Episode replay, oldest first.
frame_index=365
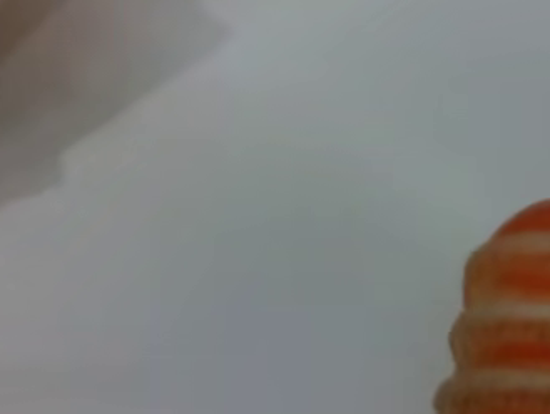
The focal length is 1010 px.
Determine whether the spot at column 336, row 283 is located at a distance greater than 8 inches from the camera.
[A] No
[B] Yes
B
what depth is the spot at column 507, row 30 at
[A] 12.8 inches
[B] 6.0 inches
A
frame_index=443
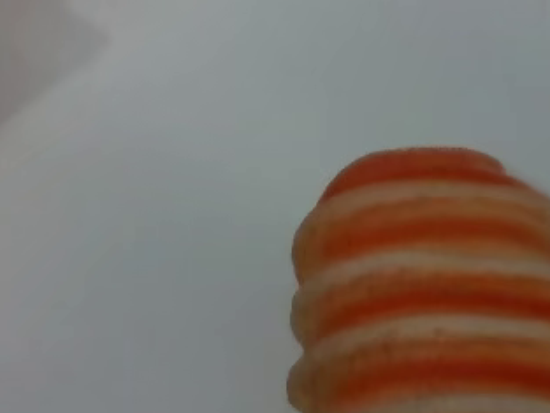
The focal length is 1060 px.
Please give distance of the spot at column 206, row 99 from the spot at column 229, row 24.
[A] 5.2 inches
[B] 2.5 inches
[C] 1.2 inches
C
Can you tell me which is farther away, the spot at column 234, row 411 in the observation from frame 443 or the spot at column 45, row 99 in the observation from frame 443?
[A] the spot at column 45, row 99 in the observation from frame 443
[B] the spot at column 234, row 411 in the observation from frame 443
A
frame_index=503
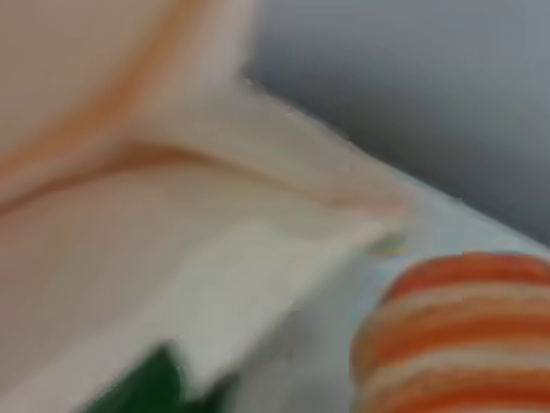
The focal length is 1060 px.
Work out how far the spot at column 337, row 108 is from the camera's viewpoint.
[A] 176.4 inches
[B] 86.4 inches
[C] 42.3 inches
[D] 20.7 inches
D
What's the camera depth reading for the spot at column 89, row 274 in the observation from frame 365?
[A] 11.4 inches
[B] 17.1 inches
A
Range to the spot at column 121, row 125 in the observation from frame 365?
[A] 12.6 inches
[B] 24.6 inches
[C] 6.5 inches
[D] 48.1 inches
A
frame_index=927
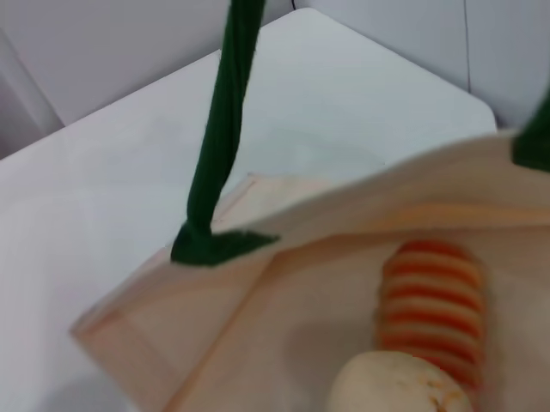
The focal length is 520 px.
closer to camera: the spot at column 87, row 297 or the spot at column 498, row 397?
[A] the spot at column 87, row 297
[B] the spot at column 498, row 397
B
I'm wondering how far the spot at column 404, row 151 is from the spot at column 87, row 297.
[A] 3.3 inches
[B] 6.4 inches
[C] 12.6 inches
C
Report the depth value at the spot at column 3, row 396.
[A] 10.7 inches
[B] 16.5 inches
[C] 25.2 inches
B
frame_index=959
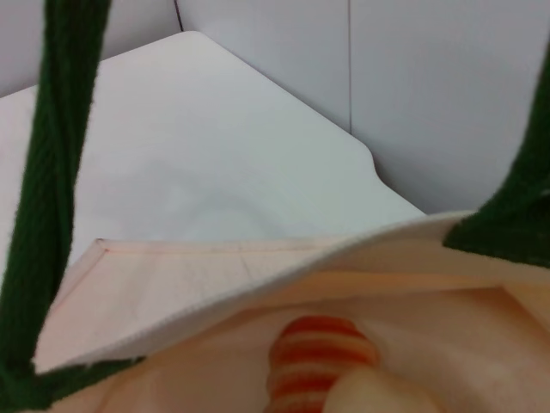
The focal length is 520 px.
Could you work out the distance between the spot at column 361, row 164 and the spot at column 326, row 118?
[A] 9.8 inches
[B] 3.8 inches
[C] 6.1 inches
B
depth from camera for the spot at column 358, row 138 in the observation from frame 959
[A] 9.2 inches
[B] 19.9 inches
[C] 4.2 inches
B
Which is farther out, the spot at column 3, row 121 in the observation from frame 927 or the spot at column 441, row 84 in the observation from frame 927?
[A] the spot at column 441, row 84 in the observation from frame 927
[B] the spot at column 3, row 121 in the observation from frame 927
B
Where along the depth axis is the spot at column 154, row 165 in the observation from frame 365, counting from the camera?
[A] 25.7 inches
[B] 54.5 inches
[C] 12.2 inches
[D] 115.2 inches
C
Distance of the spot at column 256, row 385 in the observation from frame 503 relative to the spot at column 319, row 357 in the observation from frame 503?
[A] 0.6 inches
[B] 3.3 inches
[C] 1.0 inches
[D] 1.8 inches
C
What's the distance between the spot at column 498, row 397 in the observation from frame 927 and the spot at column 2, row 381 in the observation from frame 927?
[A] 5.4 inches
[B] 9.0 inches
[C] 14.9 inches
C
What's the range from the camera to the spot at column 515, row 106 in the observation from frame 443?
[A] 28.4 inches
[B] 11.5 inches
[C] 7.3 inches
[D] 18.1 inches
B
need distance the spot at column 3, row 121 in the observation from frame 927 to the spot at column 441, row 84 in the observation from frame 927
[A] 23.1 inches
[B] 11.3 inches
A
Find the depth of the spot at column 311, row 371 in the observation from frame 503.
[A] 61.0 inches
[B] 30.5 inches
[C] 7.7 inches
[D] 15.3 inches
D
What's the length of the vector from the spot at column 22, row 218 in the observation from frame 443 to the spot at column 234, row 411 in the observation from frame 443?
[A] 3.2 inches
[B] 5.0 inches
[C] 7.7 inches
A
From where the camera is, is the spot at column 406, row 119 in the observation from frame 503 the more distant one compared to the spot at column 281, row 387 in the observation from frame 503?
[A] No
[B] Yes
B
